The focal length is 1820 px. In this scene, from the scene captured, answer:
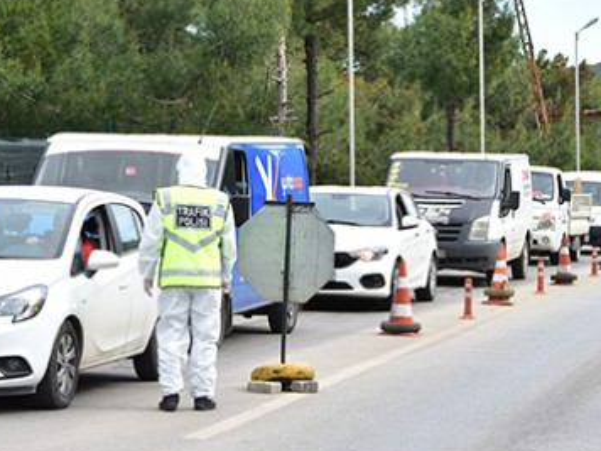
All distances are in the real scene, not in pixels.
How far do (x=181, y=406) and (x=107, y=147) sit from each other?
5487mm

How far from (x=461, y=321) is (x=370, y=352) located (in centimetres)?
458

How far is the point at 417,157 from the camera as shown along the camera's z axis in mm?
31028

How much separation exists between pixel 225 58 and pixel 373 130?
2184cm

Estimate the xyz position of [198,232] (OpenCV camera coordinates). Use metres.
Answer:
(-0.69, 0.05, 12.23)

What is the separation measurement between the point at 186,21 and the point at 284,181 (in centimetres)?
2204

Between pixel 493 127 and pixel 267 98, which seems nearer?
pixel 267 98

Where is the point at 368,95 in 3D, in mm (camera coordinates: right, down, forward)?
(2422, -4605, 64313)

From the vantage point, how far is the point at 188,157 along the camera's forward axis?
12.3m

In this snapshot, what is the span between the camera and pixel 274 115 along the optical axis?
136ft

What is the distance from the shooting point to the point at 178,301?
482 inches

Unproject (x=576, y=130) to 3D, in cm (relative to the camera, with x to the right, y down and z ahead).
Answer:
(1161, -398, 7655)

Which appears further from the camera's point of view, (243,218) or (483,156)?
(483,156)

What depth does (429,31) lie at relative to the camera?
55.6 meters

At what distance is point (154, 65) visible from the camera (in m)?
39.3

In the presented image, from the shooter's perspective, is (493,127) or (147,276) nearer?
(147,276)

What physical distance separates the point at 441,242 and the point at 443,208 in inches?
22.9

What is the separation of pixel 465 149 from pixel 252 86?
23.2 metres

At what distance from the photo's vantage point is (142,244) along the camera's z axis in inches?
485

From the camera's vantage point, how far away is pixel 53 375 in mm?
12002

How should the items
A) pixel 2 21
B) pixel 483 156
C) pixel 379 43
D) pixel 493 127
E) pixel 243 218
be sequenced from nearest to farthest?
pixel 243 218 → pixel 483 156 → pixel 2 21 → pixel 379 43 → pixel 493 127

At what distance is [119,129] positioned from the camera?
1574 inches

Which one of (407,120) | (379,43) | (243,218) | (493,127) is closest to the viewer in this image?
(243,218)
